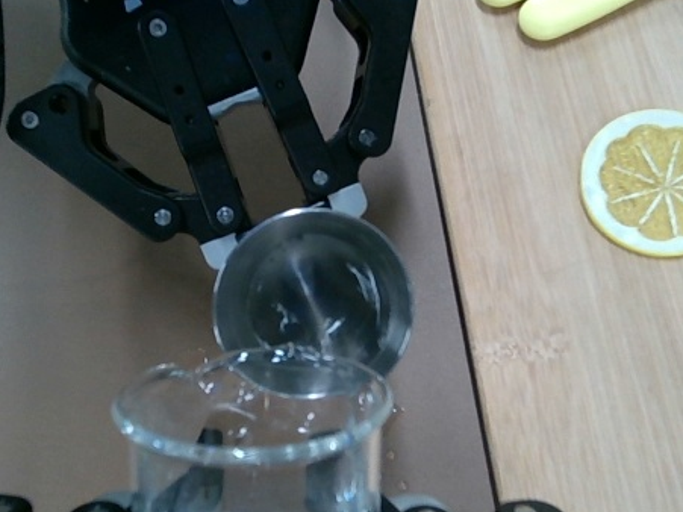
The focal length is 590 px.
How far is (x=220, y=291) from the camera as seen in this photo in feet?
0.524

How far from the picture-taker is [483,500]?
0.231 metres

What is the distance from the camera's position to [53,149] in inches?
6.30

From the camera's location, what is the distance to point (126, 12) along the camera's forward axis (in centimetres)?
15.5

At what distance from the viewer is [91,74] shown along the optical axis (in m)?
0.159

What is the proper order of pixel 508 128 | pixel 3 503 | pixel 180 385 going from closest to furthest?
pixel 3 503 → pixel 180 385 → pixel 508 128

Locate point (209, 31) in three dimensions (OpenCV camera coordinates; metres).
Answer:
(-0.036, -0.062, 0.158)

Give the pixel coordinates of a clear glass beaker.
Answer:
(255,479)

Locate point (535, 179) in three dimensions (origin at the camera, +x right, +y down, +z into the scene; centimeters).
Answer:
(7.8, -3.1, 24.1)

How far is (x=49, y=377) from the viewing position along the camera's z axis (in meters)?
0.280

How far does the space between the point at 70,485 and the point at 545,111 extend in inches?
10.59

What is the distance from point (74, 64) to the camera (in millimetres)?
159

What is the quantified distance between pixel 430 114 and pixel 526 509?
7.18 inches

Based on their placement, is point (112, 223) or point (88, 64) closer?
point (88, 64)

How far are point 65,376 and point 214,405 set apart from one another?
17.0 centimetres

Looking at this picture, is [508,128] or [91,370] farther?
[91,370]

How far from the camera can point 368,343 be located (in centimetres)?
16.2

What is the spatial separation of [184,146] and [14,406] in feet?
0.651
